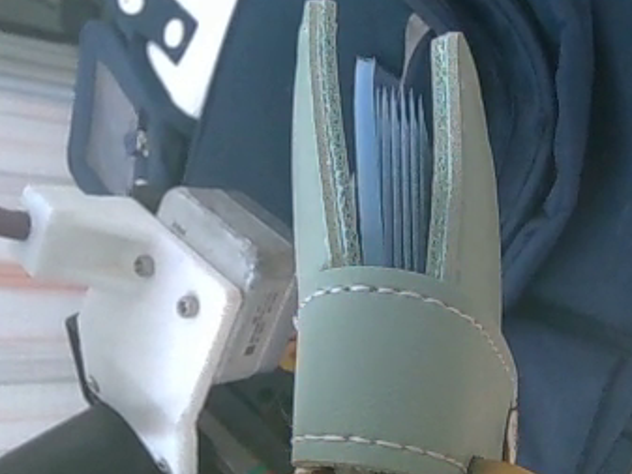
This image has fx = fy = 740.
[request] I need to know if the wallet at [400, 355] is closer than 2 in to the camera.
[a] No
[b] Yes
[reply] [a] No
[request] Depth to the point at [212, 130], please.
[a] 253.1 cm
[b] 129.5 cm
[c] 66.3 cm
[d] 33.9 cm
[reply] [d] 33.9 cm
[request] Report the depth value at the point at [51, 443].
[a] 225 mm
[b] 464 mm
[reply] [a] 225 mm
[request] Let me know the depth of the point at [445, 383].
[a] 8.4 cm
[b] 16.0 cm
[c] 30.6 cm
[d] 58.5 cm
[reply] [a] 8.4 cm
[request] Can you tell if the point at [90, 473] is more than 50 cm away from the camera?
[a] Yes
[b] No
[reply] [b] No
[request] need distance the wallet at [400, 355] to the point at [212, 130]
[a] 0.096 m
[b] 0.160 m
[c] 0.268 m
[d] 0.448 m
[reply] [c] 0.268 m
